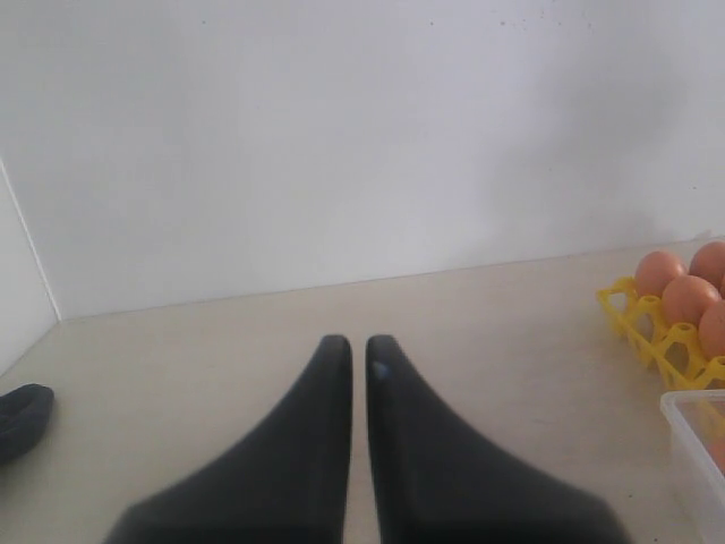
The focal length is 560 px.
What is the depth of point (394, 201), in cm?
68.1
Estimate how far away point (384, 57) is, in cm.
60.5
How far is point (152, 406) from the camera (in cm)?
53.6
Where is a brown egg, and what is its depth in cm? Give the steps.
Pixel: (660, 266)
Endpoints: (637, 290), (675, 255)
Size in pixels = √((675 - 637)² + (290 - 255)²) = 52 px
Physical size ≈ 4.3 cm
Depth = focal length × physical size / size in pixels = 560 × 4.3 / 52 = 46.3 cm
